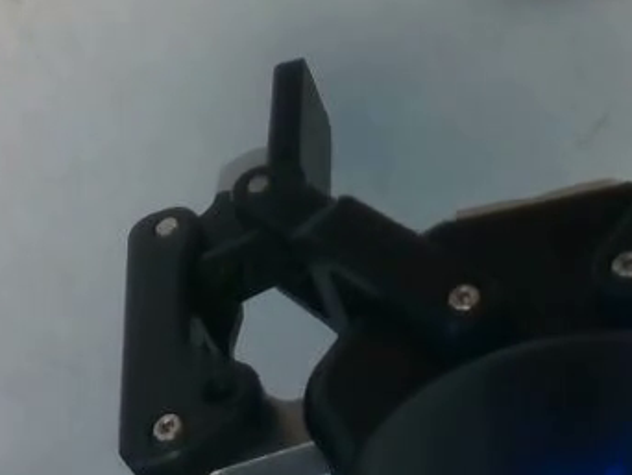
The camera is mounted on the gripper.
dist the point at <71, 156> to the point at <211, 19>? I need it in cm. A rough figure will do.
7 cm
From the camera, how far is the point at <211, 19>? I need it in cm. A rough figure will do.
34 cm
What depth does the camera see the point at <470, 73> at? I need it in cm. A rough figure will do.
36 cm
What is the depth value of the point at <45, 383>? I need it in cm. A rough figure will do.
46 cm
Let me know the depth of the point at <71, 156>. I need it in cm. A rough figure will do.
38 cm
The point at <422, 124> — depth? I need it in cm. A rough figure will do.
37 cm
